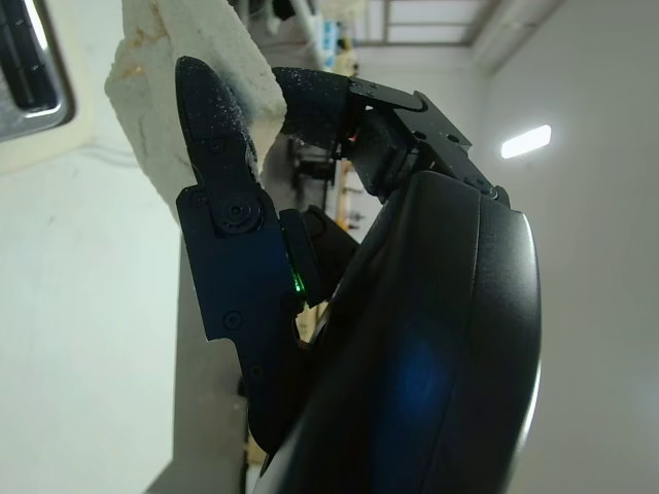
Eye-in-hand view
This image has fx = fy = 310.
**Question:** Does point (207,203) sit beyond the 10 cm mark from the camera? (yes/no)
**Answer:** No.

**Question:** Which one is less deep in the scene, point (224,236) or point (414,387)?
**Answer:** Point (414,387).

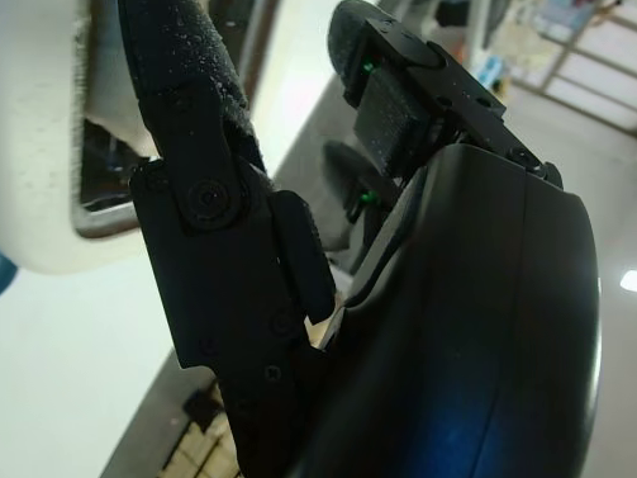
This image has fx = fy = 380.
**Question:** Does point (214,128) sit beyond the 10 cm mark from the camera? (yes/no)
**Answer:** No.

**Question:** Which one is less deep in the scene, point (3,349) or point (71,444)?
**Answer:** Point (3,349).

